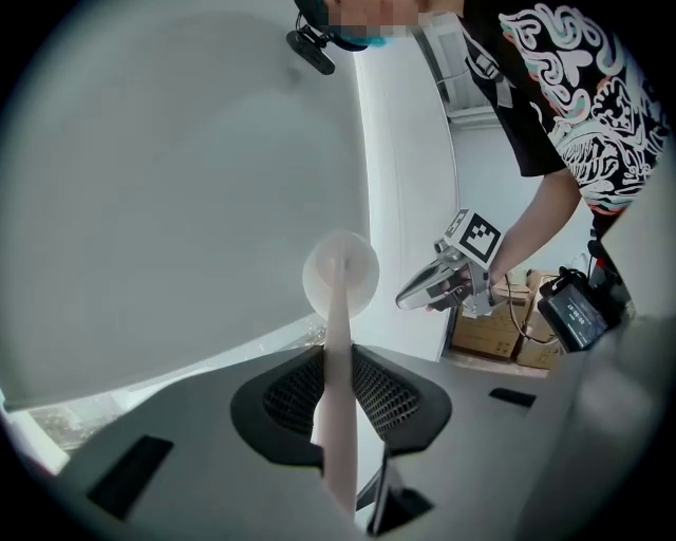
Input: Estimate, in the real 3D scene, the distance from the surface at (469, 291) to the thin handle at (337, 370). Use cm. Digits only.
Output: 24.2
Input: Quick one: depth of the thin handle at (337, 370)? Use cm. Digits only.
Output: 9.7
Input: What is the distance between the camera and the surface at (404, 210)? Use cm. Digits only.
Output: 38.4
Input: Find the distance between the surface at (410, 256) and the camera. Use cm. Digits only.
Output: 40.2
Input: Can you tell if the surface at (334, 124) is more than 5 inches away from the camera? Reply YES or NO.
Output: YES.
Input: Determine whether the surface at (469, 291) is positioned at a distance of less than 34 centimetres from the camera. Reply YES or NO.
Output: YES.
